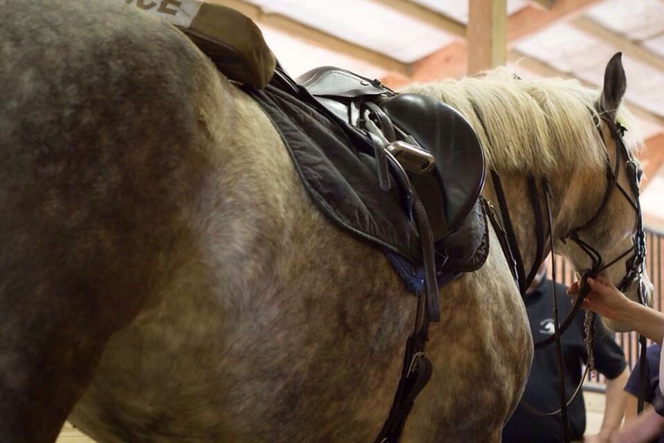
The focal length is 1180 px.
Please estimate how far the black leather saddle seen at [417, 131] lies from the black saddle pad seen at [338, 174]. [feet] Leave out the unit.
1.4
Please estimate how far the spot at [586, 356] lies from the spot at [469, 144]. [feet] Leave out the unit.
5.4
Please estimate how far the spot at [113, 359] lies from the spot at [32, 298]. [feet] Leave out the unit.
0.9
